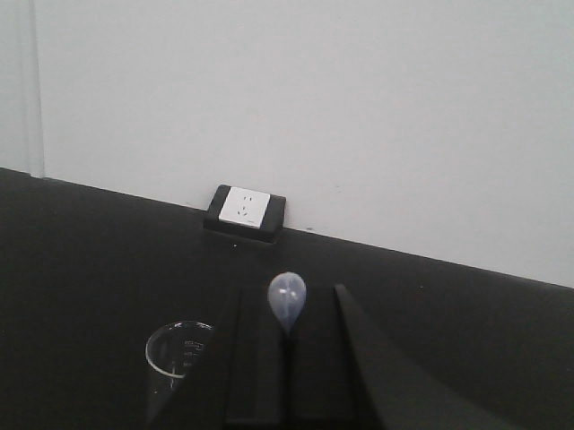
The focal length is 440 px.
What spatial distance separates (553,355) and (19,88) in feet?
3.712

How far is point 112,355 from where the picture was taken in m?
0.529

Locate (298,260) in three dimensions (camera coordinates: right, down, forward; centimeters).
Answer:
(2.2, 10.8, 82.1)

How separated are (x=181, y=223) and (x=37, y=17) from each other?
519mm

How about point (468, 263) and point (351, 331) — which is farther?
point (468, 263)

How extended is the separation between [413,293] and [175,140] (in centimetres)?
56.6

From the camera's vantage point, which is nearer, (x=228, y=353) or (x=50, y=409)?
(x=228, y=353)

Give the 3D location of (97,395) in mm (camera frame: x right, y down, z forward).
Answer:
(-200, 205, 472)

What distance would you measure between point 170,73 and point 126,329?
0.532 metres

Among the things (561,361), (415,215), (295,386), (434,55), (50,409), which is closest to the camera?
(295,386)

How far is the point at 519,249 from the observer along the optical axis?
0.874m

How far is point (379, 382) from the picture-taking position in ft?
0.246

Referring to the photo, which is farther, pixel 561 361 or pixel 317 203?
pixel 317 203

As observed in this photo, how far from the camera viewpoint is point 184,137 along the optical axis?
93.3cm

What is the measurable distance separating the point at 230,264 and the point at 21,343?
0.330 m

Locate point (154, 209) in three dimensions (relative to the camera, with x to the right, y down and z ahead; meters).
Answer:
(-0.281, 0.015, 0.946)

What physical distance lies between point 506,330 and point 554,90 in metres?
0.420

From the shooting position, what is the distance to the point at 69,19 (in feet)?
2.954

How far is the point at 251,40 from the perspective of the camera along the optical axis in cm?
84.3

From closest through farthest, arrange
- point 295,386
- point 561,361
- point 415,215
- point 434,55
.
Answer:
point 295,386 → point 561,361 → point 434,55 → point 415,215

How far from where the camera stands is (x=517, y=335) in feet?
2.271

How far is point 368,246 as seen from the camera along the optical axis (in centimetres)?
91.8

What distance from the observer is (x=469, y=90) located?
2.617 ft
